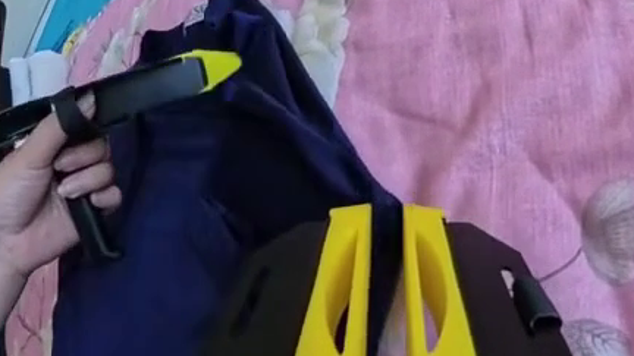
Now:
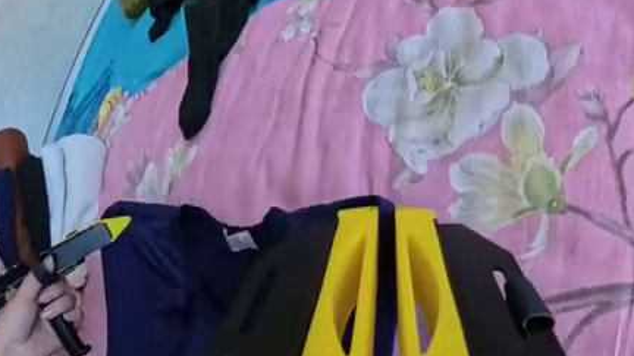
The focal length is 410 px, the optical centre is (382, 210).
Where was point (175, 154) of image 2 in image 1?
[141, 6]
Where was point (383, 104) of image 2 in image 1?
out of view
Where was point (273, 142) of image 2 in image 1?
out of view
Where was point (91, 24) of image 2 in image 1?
out of view
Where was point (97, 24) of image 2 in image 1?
out of view
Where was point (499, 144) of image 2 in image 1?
out of view
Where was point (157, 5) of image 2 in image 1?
out of view
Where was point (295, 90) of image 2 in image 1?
out of view
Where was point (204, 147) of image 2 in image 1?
out of view
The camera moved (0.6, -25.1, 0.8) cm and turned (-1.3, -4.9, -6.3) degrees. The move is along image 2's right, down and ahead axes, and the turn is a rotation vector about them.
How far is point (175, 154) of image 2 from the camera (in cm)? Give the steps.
Match in image 1: (141, 6)
Lens distortion: too large to triangulate
Depth by eye ≈ 48.1 cm
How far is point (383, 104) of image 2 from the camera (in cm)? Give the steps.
Match in image 1: out of view, so can't triangulate
Depth by eye ≈ 28.7 cm
